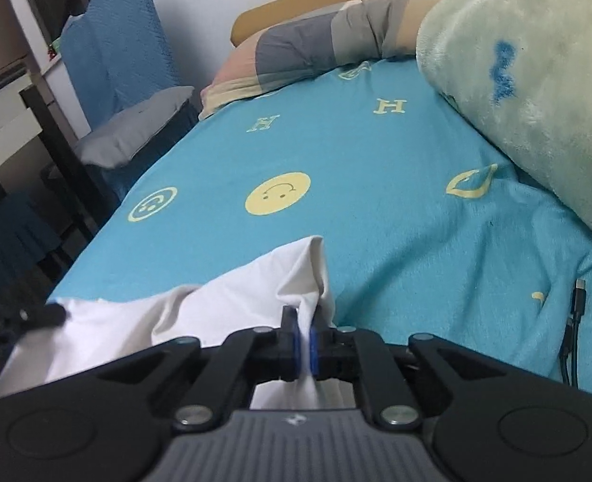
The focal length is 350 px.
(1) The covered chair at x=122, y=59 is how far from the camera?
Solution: It's roughly 40.3 in from the lens.
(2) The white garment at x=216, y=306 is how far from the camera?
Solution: It's roughly 7.0 in from the lens.
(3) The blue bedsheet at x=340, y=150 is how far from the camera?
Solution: It's roughly 14.8 in from the lens.
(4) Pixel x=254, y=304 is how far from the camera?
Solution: It's roughly 6.5 in from the lens.
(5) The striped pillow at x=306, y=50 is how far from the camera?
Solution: It's roughly 23.9 in from the lens.
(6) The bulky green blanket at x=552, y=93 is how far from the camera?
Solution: It's roughly 6.8 in from the lens.
